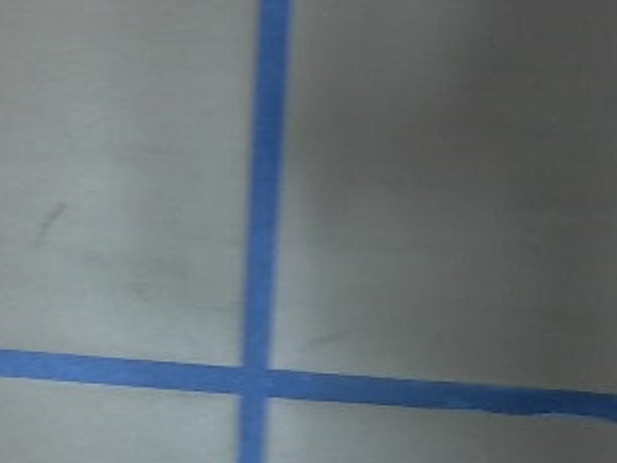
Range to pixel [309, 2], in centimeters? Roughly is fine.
28

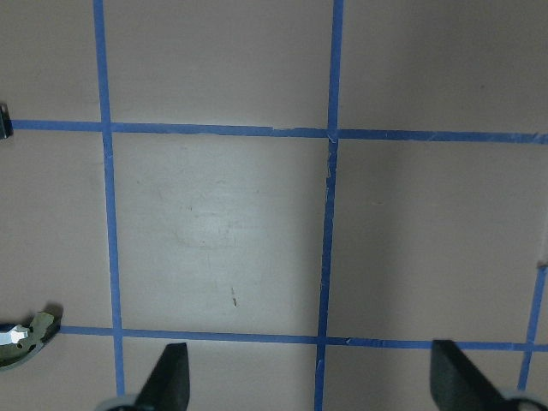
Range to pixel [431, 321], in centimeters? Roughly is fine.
46

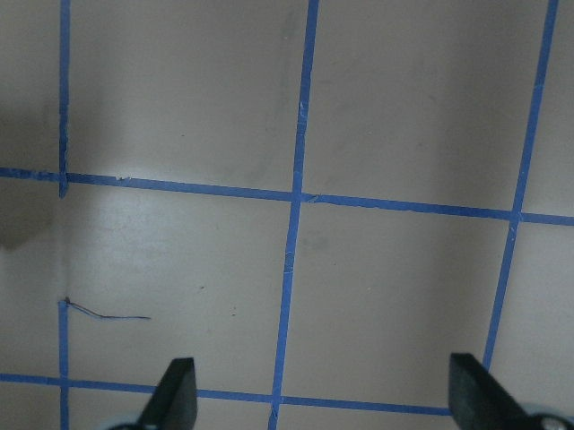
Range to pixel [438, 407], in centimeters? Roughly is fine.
50

